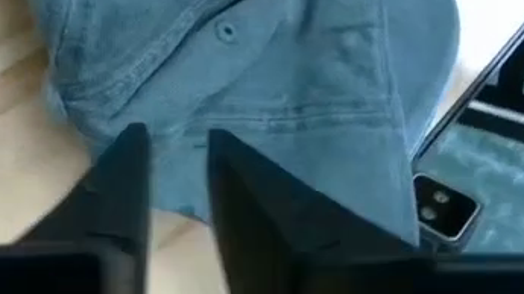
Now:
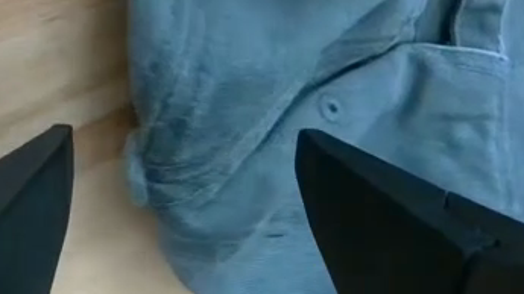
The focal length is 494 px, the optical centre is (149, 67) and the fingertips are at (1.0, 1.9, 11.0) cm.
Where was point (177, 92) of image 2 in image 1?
[70, 24]
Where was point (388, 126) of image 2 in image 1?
[286, 43]
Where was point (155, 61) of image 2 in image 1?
[48, 2]
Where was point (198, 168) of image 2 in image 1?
[101, 85]
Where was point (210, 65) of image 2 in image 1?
[93, 1]
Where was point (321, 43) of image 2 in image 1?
out of view
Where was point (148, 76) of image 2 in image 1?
[45, 15]
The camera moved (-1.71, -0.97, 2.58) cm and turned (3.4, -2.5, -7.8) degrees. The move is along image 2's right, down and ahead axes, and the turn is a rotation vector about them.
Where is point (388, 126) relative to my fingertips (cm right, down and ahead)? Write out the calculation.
Match in image 1: (286, 43)
Lens distortion: small
Corrected for the turn = (286, 43) rotated by (-3.4, 2.5, 7.8) degrees = (309, 93)
Shift in x = 309 − 388 = -79 px
Pixels from centre = 309 − 149 = 160 px
Depth = (focal length × move right − pixels from centre × move ahead) ÷ shift = (494 × (-1.71) − 160 × 2.58) ÷ (-79) = (-844.74 − 412.8) ÷ (-79) = -1257.54 ÷ (-79) = 15.9 cm
Right of the camera = (x − centre x) × depth ÷ focal length = (388 − 149) × 15.9 ÷ 494 = 7.7 cm
Down from the camera = (y − centre y) × depth ÷ focal length = (126 − 67) × 15.9 ÷ 494 = 1.9 cm
From the fingertips = (right, down, depth) − fingertips = (7.7, 1.9, 15.9) − (1.0, 1.9, 11.0) = (6.7, 0.0, 4.9) cm
Is that point where the fingertips would close? no
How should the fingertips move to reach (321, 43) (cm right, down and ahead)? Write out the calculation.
Match in image 1: out of view, so can't triangulate
Estimated depth ≈ 12.8 cm
Right of the camera = (x − centre x) × depth ÷ focal length = (321 − 149) × 12.8 ÷ 494 = 4.5 cm
Down from the camera = (y − centre y) × depth ÷ focal length = (43 − 67) × 12.8 ÷ 494 = -0.6 cm
From the fingertips = (right, down, depth) − fingertips = (4.5, -0.6, 12.8) − (1.0, 1.9, 11.0) = (3.5, -2.5, 1.8) cm
Is that point where the fingertips would close? no
